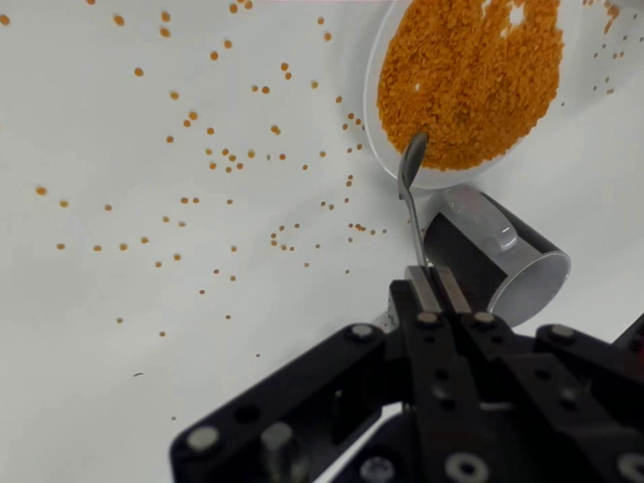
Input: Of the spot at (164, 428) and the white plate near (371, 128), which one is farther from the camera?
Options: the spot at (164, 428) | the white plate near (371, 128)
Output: the spot at (164, 428)
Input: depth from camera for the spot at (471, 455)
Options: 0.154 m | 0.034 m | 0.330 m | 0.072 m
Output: 0.072 m
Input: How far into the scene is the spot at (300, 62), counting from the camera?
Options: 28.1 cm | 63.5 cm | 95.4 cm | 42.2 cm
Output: 28.1 cm
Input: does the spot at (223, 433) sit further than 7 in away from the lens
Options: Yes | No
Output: No
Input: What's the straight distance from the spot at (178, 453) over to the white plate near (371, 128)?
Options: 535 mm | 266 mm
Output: 266 mm
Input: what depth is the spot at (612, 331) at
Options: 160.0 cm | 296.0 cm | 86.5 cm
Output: 86.5 cm
